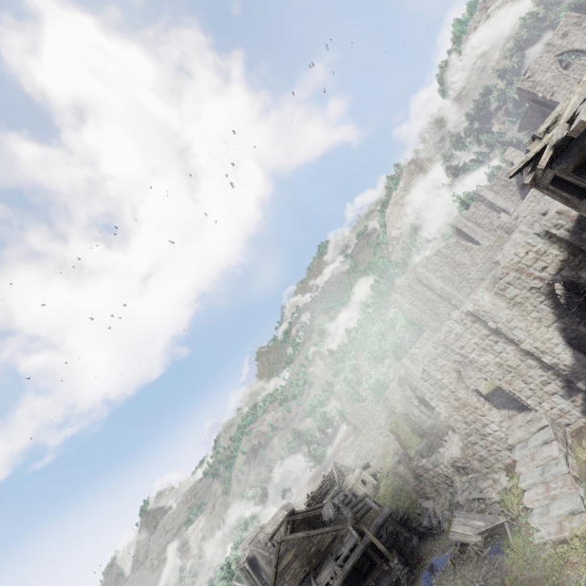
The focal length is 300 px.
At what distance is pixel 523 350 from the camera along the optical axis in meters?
15.3

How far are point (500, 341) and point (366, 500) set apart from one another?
16930 mm

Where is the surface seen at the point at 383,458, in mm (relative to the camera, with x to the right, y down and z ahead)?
(15786, 28678, 53192)

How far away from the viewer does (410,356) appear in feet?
101

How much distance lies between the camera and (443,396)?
18.9 metres

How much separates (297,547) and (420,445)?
12245 mm

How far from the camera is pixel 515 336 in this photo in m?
15.1

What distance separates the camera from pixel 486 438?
18037 mm

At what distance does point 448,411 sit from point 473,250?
826 inches

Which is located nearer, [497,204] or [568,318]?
[568,318]

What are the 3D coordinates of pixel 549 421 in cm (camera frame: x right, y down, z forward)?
(1285, 640, 1530)

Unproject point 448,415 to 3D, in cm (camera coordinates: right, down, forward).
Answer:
(978, 765, 1912)

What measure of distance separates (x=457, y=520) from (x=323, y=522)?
16883 mm

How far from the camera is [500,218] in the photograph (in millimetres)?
30408

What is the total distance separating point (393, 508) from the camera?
2777 centimetres

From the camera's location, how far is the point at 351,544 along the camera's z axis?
70.3 feet

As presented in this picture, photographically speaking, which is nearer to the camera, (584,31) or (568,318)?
(568,318)

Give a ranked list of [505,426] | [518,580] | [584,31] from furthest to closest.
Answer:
[584,31] → [505,426] → [518,580]

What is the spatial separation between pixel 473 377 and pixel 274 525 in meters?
45.8

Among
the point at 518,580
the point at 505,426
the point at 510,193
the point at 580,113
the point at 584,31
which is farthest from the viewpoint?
the point at 510,193

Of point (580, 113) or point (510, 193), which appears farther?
point (510, 193)

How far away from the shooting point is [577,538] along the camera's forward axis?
456 inches

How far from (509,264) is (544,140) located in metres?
9.02
